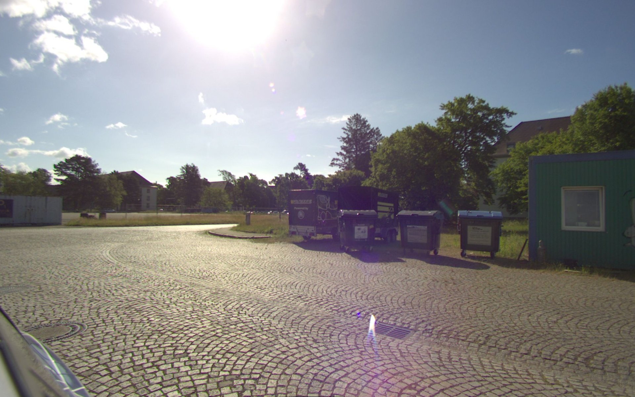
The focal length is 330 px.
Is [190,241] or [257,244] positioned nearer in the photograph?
[257,244]

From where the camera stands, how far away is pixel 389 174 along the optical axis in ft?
104

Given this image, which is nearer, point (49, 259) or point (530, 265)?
point (530, 265)

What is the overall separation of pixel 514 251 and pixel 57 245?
56.5ft

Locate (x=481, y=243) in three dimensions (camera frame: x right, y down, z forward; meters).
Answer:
(5.19, 1.39, 10.15)

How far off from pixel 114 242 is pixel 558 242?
16.8 meters

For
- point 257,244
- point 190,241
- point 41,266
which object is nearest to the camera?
point 41,266

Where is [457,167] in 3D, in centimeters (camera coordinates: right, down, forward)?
(1587, -323, 3622)

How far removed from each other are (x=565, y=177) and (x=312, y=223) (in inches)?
353

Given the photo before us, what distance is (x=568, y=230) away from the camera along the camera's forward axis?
891cm

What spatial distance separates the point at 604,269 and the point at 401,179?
72.4 feet

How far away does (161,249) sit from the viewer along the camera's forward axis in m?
12.4

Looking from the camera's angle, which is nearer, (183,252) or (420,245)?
(420,245)

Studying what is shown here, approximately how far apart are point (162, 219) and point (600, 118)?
141ft

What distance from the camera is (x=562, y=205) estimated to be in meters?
9.01

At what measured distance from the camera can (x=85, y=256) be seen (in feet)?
33.3

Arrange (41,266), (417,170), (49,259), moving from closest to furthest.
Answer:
(41,266)
(49,259)
(417,170)

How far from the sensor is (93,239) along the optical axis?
53.1ft

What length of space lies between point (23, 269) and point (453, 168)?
3343 cm

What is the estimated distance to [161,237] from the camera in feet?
60.5

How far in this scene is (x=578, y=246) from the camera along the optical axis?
346 inches

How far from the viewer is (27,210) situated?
28.7 metres

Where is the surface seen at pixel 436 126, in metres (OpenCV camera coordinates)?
(12.06, -6.68, 32.21)
